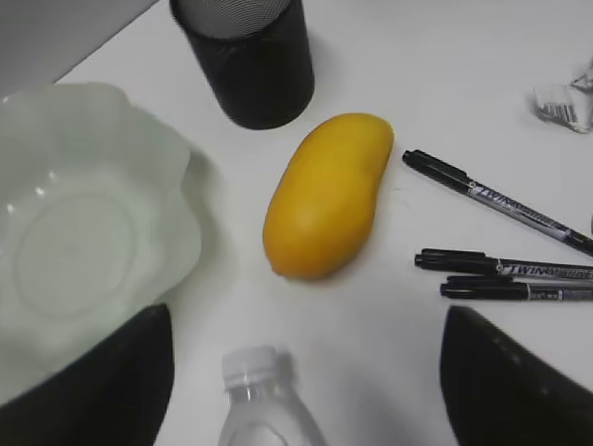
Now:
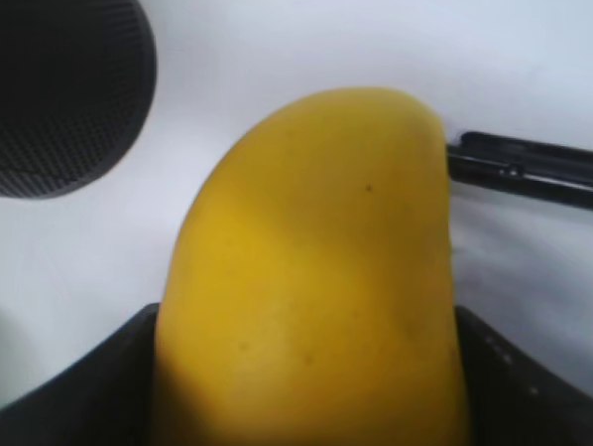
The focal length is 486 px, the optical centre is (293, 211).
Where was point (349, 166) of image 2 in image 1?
[367, 119]
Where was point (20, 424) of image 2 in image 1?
on the gripper
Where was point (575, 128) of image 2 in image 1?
[446, 152]
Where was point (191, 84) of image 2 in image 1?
[312, 99]
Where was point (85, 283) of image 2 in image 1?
[241, 159]
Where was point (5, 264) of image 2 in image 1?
[208, 143]
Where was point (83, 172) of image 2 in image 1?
[263, 113]
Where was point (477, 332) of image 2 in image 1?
on the gripper
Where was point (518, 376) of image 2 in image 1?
on the gripper
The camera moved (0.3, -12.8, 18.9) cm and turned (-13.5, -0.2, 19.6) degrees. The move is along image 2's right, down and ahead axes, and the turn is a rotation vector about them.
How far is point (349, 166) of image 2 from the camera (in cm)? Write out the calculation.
Match in image 1: (367, 119)
Lens distortion: small
Without the rotation = (367, 119) rotated by (13.5, 0.2, -19.6) degrees = (316, -28)
Disparity in y = -28 − 166 = -194 px
Pixels from centre = -28 − 211 = -239 px
Depth = (focal length × move down − pixels from centre × move ahead) ÷ disparity = (486 × (-12.8) − (-239) × 18.9) ÷ (-194) = (-6220.8 − (-4517.1)) ÷ (-194) = -1703.7 ÷ (-194) = 8.8 cm
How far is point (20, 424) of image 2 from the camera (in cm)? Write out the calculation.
Match in image 1: it moves with the camera, so can't triangulate
Depth ≈ 7.0 cm
